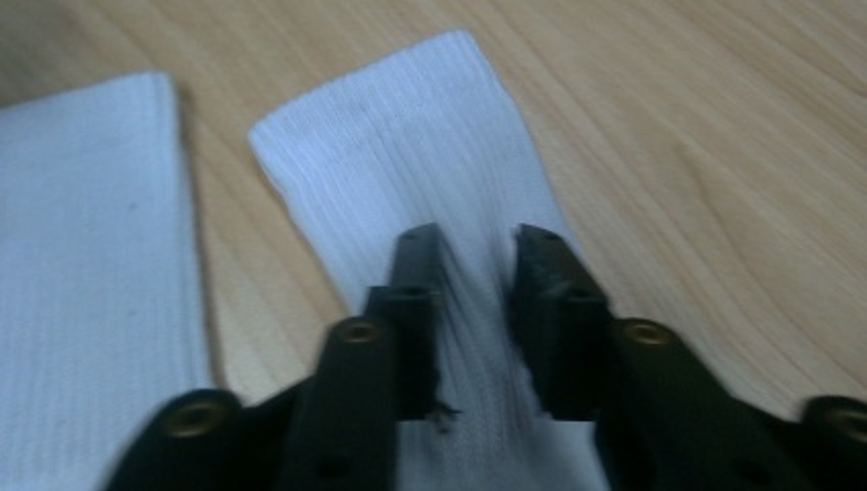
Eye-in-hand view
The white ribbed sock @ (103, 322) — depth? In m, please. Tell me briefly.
I'd say 0.107 meters.
